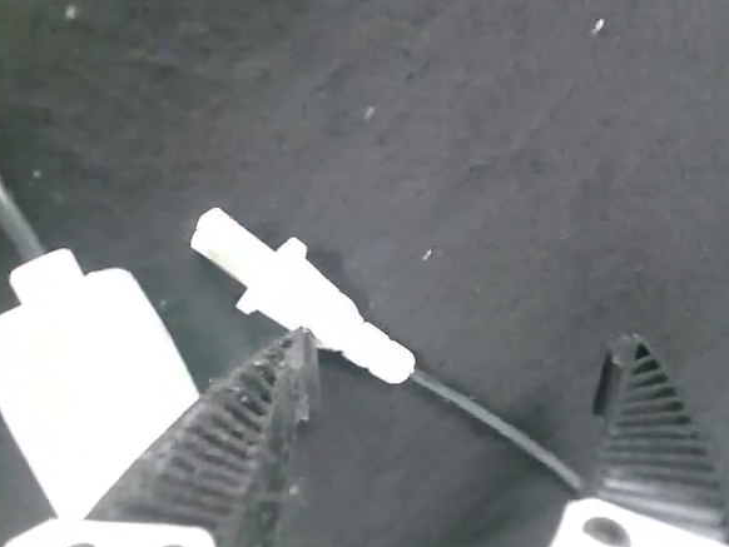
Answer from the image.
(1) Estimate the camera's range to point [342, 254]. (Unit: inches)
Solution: Its depth is about 5.2 in.
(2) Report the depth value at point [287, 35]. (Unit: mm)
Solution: It's roughly 122 mm from the lens.
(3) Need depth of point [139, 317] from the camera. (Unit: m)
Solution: About 0.115 m from the camera.
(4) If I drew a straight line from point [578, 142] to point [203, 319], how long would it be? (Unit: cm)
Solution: About 9.7 cm.
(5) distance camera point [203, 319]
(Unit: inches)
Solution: Somewhere near 5.1 in.
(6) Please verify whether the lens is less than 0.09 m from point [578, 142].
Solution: No
